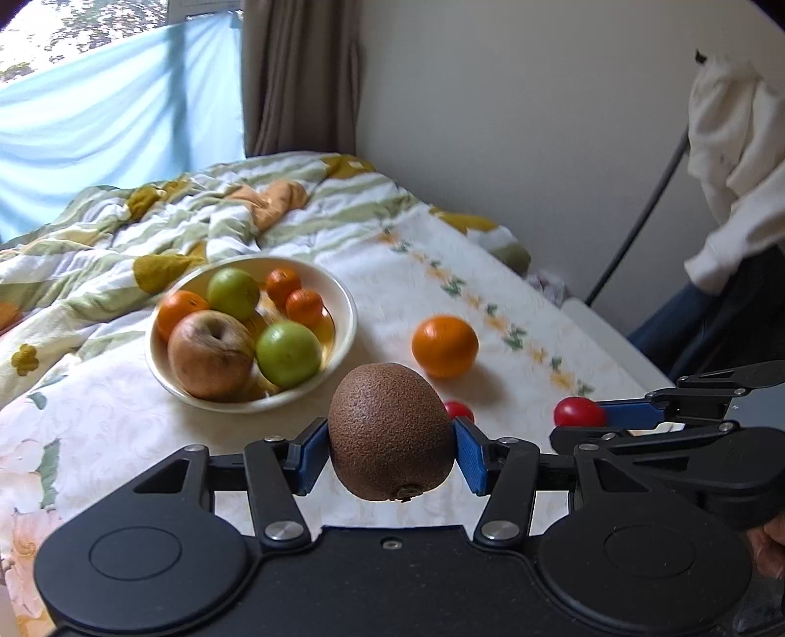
Can you tell whether the kiwi seen at 391,428 is broader than 0.7 in? Answer in JSON.
Answer:
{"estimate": true}
